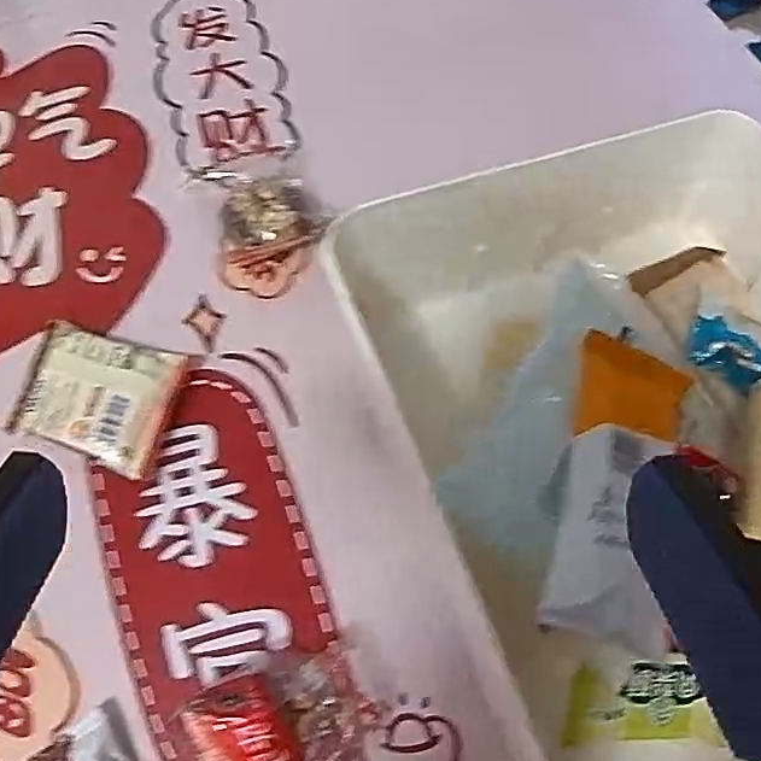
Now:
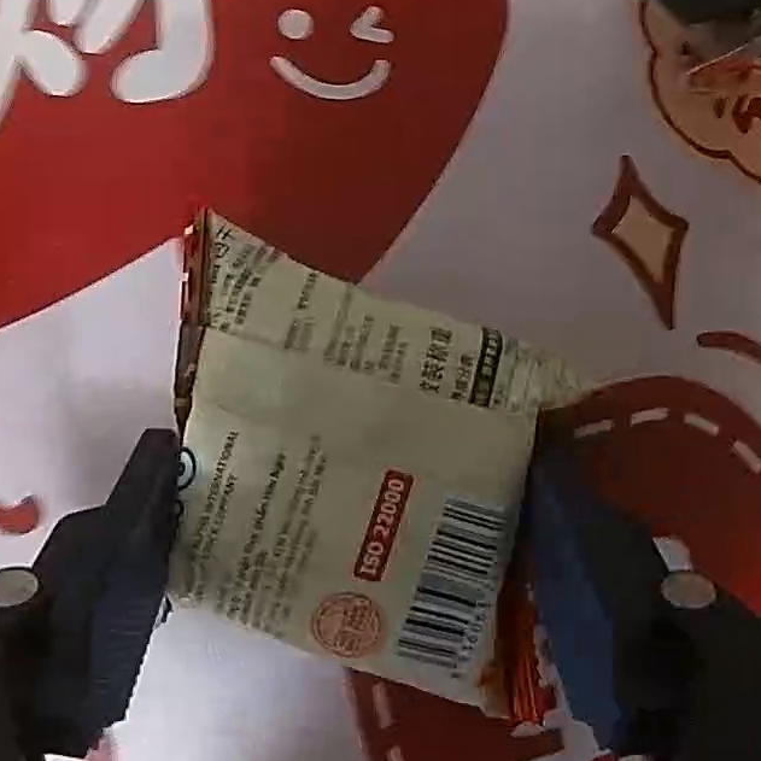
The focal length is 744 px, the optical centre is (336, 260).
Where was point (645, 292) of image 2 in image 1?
[201, 341]
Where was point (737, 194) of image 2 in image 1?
[250, 303]
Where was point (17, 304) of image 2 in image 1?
out of view
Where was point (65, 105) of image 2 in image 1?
[5, 287]
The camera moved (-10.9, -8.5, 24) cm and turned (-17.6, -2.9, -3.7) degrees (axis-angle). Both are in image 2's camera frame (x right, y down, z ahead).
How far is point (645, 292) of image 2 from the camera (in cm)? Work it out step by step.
Same point in image 1: (201, 341)
Lens distortion: too large to triangulate
Depth ≈ 13.4 cm
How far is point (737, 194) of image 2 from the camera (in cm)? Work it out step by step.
Same point in image 1: (250, 303)
Lens distortion: too large to triangulate
Depth ≈ 14.0 cm
